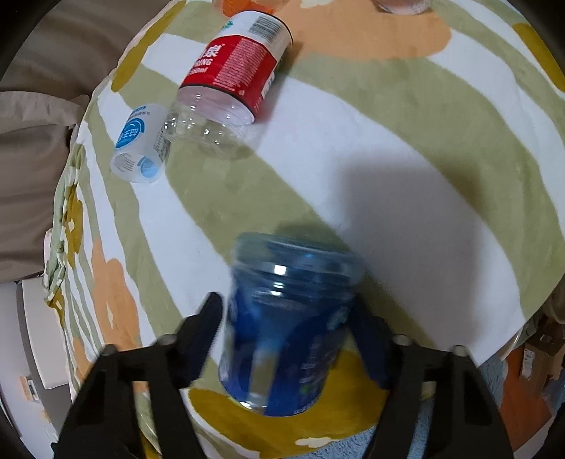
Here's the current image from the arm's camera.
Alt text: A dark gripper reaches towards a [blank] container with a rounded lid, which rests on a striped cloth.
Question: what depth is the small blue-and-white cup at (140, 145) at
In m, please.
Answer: That's 0.166 m.

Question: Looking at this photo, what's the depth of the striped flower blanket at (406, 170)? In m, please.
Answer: It's roughly 0.105 m from the lens.

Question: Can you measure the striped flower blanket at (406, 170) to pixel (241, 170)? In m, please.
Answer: I'd say 0.112 m.

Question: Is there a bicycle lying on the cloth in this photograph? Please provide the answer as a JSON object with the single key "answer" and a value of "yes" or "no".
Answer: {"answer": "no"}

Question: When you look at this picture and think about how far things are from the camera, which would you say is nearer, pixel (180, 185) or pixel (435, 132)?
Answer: Pixel (435, 132).

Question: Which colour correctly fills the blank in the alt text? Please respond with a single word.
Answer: Blue

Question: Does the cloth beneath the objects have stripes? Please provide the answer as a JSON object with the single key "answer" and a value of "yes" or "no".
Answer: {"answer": "yes"}

